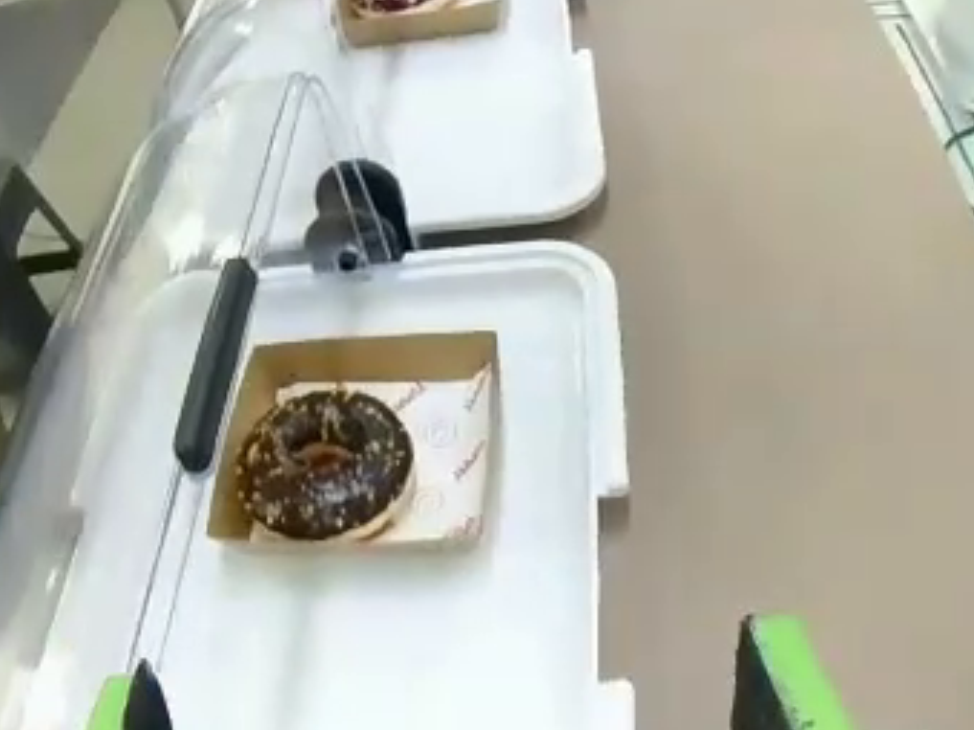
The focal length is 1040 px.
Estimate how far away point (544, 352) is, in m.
0.578
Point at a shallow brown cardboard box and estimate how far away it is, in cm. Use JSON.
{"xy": [432, 357], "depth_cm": 58.0}
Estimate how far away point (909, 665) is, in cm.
42.1
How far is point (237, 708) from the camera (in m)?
0.482
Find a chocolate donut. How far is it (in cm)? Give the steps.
Position in the image: (323, 464)
Edges: (237, 465), (412, 465)
Span in the image = 412 - 237 = 175 px
Physical span ~ 9.3 cm
Depth = focal length * physical span / span in the image = 1040 * 9.3 / 175 = 55.3 cm
